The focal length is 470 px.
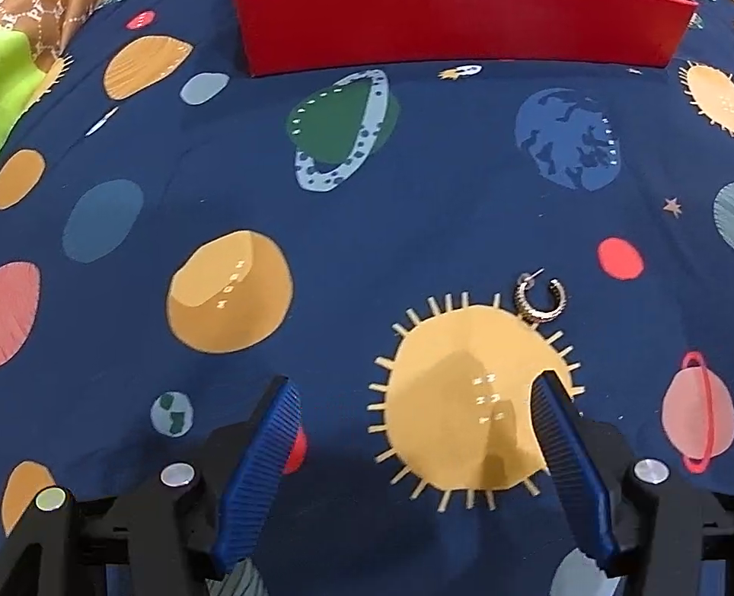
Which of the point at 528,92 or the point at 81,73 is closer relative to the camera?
the point at 528,92

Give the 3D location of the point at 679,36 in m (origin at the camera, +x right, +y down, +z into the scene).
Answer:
(0.174, -0.145, 0.189)

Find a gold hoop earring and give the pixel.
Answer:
(538, 298)

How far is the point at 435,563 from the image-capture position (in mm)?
118

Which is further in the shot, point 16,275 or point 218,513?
point 16,275

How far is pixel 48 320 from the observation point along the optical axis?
0.497 feet

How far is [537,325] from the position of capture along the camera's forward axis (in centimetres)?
14.9

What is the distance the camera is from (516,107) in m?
0.188

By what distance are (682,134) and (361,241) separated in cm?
17.3

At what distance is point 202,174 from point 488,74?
5.39 inches

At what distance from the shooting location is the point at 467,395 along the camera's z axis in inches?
5.50

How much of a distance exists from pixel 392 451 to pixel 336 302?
0.169ft

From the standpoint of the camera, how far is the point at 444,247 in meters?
0.162

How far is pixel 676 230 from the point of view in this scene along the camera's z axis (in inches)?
6.47

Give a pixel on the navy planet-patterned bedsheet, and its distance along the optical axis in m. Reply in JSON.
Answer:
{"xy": [413, 221], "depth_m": 0.167}

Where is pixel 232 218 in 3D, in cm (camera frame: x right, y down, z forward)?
(-5.1, -2.9, 16.9)

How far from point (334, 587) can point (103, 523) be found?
2.80 inches

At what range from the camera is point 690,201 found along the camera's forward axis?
0.170 m

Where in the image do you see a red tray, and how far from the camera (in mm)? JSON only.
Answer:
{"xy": [458, 19], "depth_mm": 183}
